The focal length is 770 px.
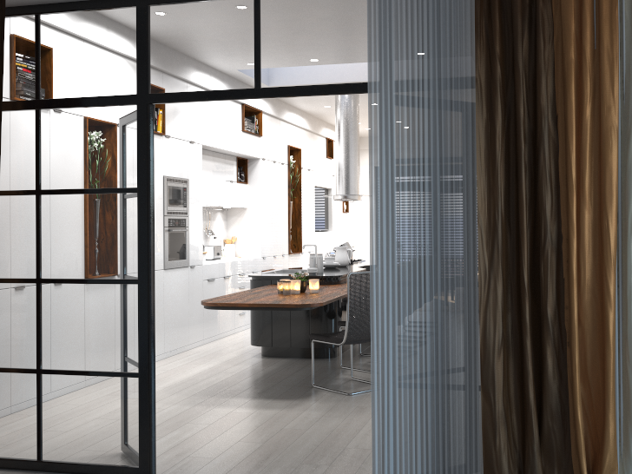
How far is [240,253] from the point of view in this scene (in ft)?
37.1

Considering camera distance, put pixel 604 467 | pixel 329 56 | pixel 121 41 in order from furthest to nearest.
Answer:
pixel 121 41, pixel 329 56, pixel 604 467

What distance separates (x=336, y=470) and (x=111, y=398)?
1339mm

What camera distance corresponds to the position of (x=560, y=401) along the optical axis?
3.43 meters

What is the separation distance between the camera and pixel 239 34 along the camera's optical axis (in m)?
4.20

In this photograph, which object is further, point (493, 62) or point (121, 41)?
point (121, 41)

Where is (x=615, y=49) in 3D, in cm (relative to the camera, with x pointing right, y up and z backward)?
(134, 84, -336)

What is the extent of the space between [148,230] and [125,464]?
1.32 metres

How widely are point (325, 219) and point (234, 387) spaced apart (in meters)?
8.19

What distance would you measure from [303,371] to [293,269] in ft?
6.29

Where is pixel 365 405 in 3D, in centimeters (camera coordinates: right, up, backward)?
(38, -131, -601)

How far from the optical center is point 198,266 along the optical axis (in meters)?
9.16

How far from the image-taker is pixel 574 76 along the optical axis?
11.1 ft

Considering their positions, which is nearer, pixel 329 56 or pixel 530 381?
pixel 530 381

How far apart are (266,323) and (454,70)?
502 cm

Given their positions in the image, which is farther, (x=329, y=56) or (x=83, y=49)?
(x=83, y=49)

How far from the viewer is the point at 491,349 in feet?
11.2

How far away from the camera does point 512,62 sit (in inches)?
137

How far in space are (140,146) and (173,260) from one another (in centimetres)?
428

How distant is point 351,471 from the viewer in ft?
14.5

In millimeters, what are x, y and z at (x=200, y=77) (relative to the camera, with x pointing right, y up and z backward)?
(-632, 879, -4263)

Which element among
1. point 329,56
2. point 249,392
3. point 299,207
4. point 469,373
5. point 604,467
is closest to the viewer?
point 604,467

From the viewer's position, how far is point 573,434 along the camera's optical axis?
3411 millimetres
